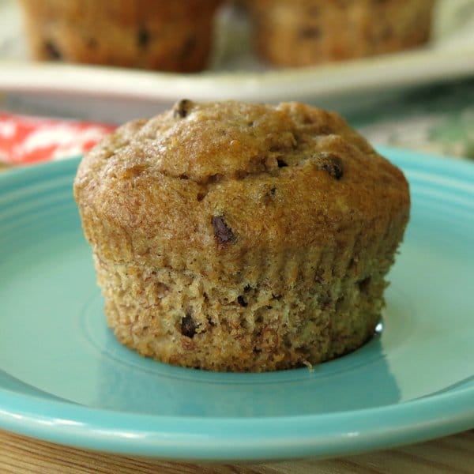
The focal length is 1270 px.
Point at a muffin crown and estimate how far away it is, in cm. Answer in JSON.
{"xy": [238, 180], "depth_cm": 27.3}
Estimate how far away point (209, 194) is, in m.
0.270
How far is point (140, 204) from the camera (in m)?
0.271
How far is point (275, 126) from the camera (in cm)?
28.7
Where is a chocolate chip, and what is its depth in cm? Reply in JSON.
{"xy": [222, 231], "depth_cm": 26.5}
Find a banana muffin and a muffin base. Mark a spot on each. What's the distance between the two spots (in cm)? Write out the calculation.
Banana muffin: pixel (242, 235), depth ≈ 26.4 cm
Muffin base: pixel (244, 314), depth ≈ 27.4 cm
Difference across the image ≈ 1.7 cm
Depth difference = 27.4 − 26.4 = 1.0 cm
Distance = √(difference across the image² + depth difference²) = √(1.7² + 1.0²) = 2.0 cm
